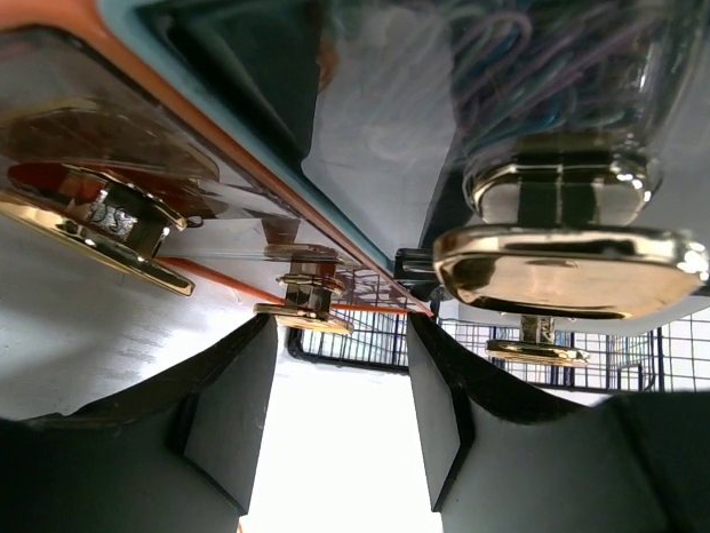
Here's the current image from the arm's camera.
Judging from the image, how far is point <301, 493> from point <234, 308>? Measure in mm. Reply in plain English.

Taking depth into account, point <301, 493> and point <234, 308> are 124 millimeters apart.

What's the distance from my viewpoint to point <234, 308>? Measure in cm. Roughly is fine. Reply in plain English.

Measured from the camera, point <234, 308> is 18 centimeters away.

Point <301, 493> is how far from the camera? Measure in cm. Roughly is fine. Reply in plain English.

Looking through the camera, point <301, 493> is about 24 centimeters away.

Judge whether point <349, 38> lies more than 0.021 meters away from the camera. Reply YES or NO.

YES

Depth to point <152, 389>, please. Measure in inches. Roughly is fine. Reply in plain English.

The range from the camera to point <152, 389> is 3 inches.

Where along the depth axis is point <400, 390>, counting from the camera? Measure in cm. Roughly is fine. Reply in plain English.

The distance between the lens and point <400, 390> is 43 centimeters.

